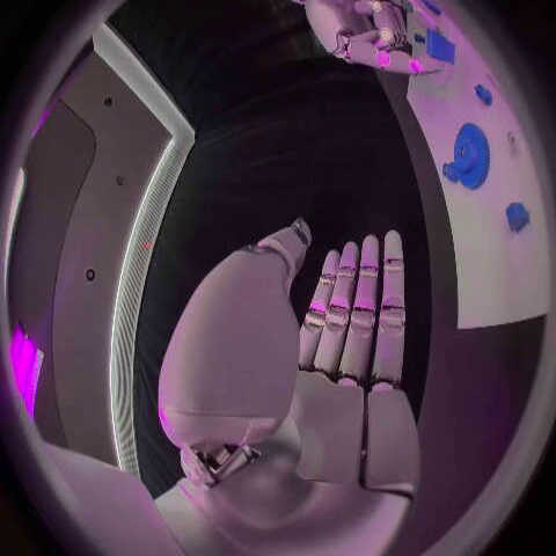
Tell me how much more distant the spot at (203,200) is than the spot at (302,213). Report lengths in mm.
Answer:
320 mm
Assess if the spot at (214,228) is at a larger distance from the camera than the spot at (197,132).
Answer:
No
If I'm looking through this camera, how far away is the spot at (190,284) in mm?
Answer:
809 mm
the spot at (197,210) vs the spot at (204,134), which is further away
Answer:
The spot at (204,134)
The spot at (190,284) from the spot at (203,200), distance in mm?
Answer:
460 mm
